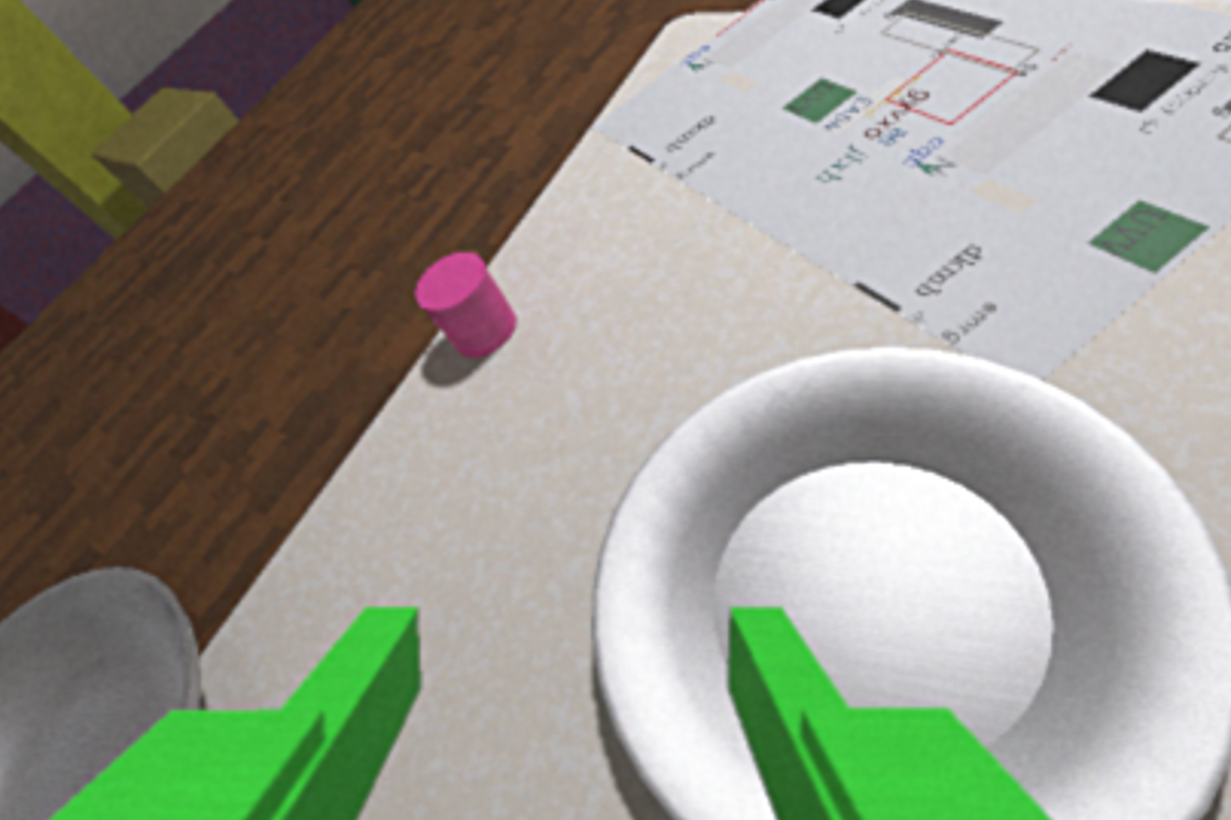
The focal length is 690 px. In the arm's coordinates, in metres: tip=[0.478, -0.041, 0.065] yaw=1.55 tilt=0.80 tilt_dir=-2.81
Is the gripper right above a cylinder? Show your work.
Cylinder: pixel (467, 306)
Where the gripper would land if it went straight down: (667, 718)
Offset right in the image ≈ -0.081 m
Offset up in the image ≈ 0.185 m
Image right, in the arm's axes = (cos(yaw), sin(yaw)) = (cos(1.55), sin(1.55)) = (0.021, 1.000)
Image up, in the arm's axes = (-sin(yaw), cos(yaw)) = (-1.000, 0.021)
Move = offset right · image right + offset up · image up = -0.081 · (0.021, 1.000) + 0.185 · (-1.000, 0.021) = (-0.187, -0.077) m
Target = tip + move = (0.478, -0.041) + (-0.187, -0.077) = (0.291, -0.118) m
Distance to move = √((-0.187)² + (-0.077)²) = 0.202 m
Lined up (within 0.02 m)? 0.202 ≥ 0.02, so no
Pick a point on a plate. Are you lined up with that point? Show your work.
Plate: pixel (924, 589)
Where the gripper would land if it went straight down: (667, 718)
Offset right in the image ≈ 0.084 m
Offset up in the image ≈ 0.035 m
Image right, in the arm's axes = (cos(yaw), sin(yaw)) = (cos(1.55), sin(1.55)) = (0.021, 1.000)
Image up, in the arm's axes = (-sin(yaw), cos(yaw)) = (-1.000, 0.021)
Move = offset right · image right + offset up · image up = 0.084 · (0.021, 1.000) + 0.035 · (-1.000, 0.021) = (-0.033, 0.085) m
Target = tip + move = (0.478, -0.041) + (-0.033, 0.085) = (0.445, 0.044) m
Distance to move = √((-0.033)² + 0.085²) = 0.091 m
Lined up (within 0.02 m)? 0.091 ≥ 0.02, so no
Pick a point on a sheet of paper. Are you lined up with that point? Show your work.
Sheet of paper: pixel (991, 135)
Where the gripper would land if it went straight down: (667, 718)
Offset right in the image ≈ 0.163 m
Offset up in the image ≈ 0.244 m
Image right, in the arm's axes = (cos(yaw), sin(yaw)) = (cos(1.55), sin(1.55)) = (0.021, 1.000)
Image up, in the arm's axes = (-sin(yaw), cos(yaw)) = (-1.000, 0.021)
Move = offset right · image right + offset up · image up = 0.163 · (0.021, 1.000) + 0.244 · (-1.000, 0.021) = (-0.241, 0.168) m
Target = tip + move = (0.478, -0.041) + (-0.241, 0.168) = (0.237, 0.127) m
Distance to move = √((-0.241)² + 0.168²) = 0.294 m
Lined up (within 0.02 m)? 0.294 ≥ 0.02, so no
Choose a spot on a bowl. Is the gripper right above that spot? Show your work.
Bowl: pixel (38, 714)
Where the gripper would land if it went straight down: (667, 718)
Offset right in the image ≈ -0.293 m
Offset up in the image ≈ 0.024 m
Image right, in the arm's axes = (cos(yaw), sin(yaw)) = (cos(1.55), sin(1.55)) = (0.021, 1.000)
Image up, in the arm's axes = (-sin(yaw), cos(yaw)) = (-1.000, 0.021)
Move = offset right · image right + offset up · image up = -0.293 · (0.021, 1.000) + 0.024 · (-1.000, 0.021) = (-0.030, -0.292) m
Target = tip + move = (0.478, -0.041) + (-0.030, -0.292) = (0.448, -0.333) m
Distance to move = √((-0.030)² + (-0.292)²) = 0.294 m
Lined up (within 0.02 m)? 0.294 ≥ 0.02, so no
